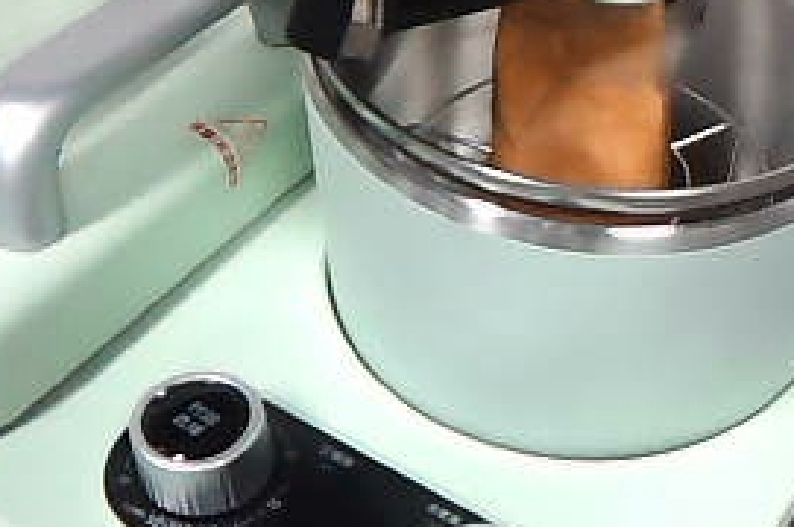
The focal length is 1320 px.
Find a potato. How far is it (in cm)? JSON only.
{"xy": [587, 95], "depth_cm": 33.6}
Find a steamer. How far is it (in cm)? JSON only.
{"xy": [605, 311], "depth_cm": 31.1}
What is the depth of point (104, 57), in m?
0.34
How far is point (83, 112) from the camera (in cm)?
34.0
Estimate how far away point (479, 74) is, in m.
0.39
